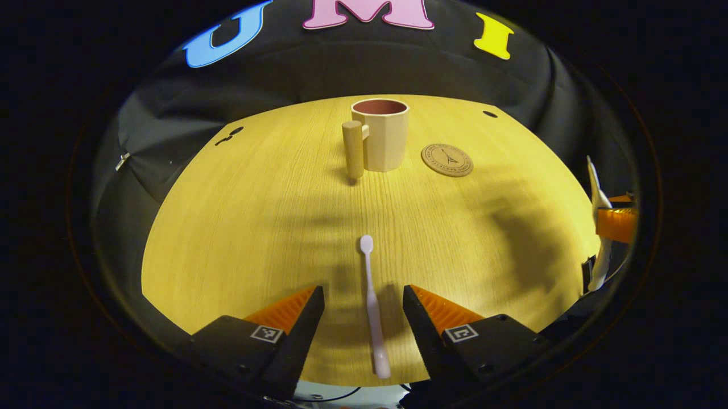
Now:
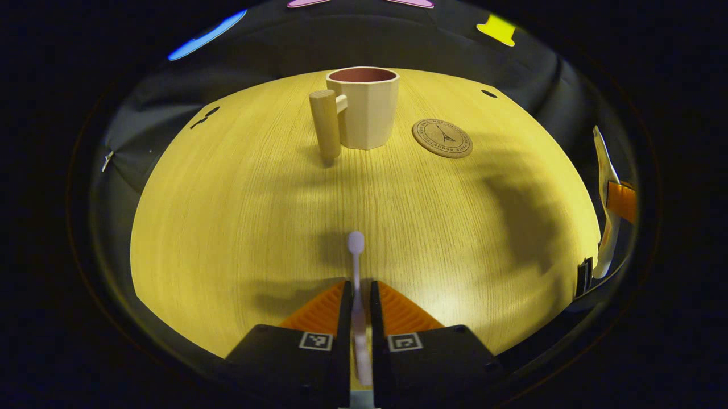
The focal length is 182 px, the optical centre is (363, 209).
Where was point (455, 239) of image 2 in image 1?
[460, 243]
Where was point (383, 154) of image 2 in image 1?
[397, 175]
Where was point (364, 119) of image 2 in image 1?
[382, 145]
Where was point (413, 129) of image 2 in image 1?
[421, 153]
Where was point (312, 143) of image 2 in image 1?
[339, 165]
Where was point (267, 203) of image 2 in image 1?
[299, 214]
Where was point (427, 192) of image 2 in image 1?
[435, 206]
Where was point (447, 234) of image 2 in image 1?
[453, 238]
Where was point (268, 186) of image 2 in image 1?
[300, 200]
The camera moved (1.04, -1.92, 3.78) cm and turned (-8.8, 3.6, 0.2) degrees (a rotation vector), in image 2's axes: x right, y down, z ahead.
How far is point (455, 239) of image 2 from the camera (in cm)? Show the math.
In image 1: (460, 243)
Lens distortion: too large to triangulate
Depth by eye ≈ 16.2 cm
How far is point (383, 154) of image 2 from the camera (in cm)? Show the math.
In image 1: (397, 175)
Lens distortion: too large to triangulate
Depth by eye ≈ 21.1 cm
